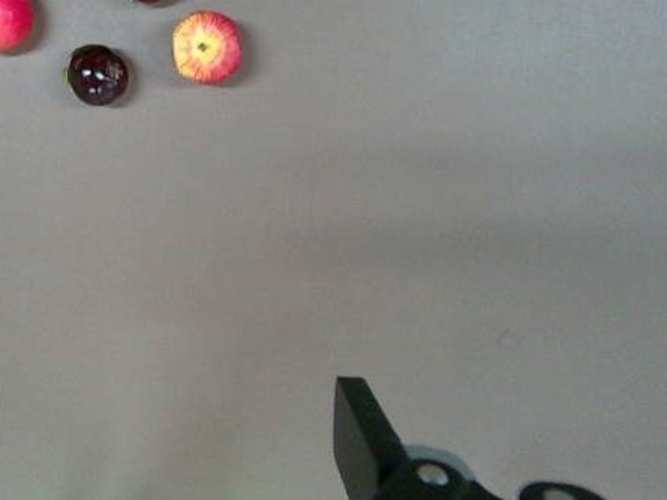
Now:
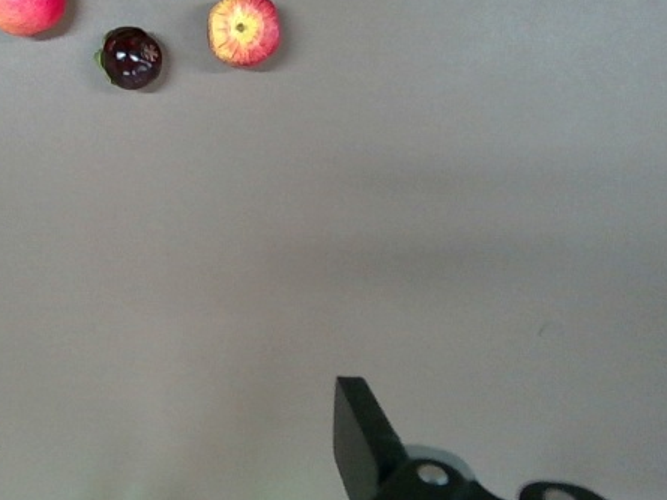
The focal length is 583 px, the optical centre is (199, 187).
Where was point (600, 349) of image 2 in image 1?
[555, 355]
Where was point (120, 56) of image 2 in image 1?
[86, 73]
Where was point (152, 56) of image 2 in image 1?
[117, 73]
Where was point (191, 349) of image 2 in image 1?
[160, 356]
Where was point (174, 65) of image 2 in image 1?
[140, 80]
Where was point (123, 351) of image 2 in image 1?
[95, 358]
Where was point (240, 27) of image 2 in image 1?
[202, 47]
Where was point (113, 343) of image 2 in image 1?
[84, 351]
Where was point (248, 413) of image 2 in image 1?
[216, 418]
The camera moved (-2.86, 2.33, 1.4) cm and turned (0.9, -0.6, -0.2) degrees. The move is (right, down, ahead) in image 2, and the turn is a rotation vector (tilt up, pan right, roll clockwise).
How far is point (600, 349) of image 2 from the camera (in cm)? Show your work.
Same point in image 1: (555, 355)
Lens distortion: small
With the camera's turn undone = (555, 355) rotated by (-0.9, 0.6, 0.2) degrees = (565, 367)
Disparity in x = 565 - 600 = -35 px
Pixels from centre = 565 - 199 = 366 px
Depth = (focal length · move right - pixels from centre · move ahead) / disparity = (583 · (-2.86) - 366 · 1.4) / (-35) = (-1667.38 - 512.4) / (-35) = -2179.78 / (-35) = 62.3 cm
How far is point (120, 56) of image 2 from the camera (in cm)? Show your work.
Same point in image 1: (86, 73)
Lens distortion: small
With the camera's turn undone = (86, 73) rotated by (-0.9, 0.6, 0.2) degrees = (93, 82)
Disparity in x = 93 - 120 = -27 px
Pixels from centre = 93 - 199 = -106 px
Depth = (focal length · move right - pixels from centre · move ahead) / disparity = (583 · (-2.86) - (-106) · 1.4) / (-27) = (-1667.38 - (-148.4)) / (-27) = -1518.98 / (-27) = 56.3 cm
